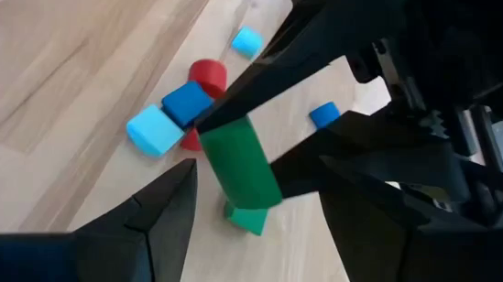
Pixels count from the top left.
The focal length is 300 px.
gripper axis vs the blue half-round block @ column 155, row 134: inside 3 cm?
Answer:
No
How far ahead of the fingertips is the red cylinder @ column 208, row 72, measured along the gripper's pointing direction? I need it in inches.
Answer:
The red cylinder @ column 208, row 72 is 7 in ahead.
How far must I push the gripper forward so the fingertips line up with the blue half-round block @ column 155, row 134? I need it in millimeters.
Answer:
Looks like 115 mm.
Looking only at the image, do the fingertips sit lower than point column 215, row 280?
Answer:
No.
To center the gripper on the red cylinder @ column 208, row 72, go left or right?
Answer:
Left, I think.
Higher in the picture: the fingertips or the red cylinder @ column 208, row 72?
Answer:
The red cylinder @ column 208, row 72 is higher in the picture.
